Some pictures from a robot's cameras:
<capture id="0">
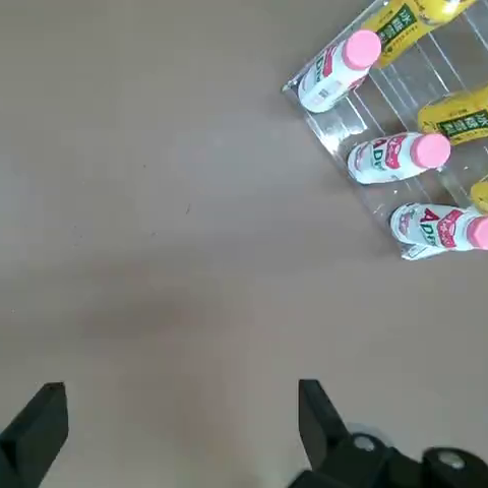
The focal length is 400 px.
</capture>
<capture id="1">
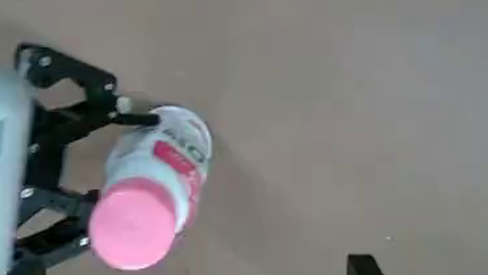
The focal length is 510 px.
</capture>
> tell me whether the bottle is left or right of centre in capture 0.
Right
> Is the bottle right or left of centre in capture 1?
Left
